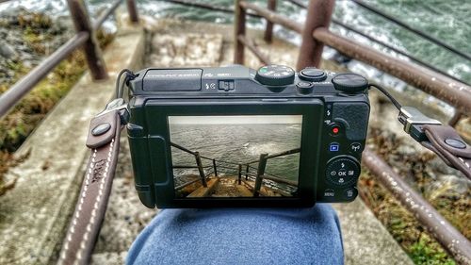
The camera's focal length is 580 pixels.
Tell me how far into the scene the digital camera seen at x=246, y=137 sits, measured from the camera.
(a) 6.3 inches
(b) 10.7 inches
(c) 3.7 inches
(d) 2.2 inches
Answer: b
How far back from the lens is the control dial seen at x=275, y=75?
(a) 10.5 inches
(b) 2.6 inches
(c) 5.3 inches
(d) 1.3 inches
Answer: a
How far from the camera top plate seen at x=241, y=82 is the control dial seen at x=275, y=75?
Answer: 0.6 inches
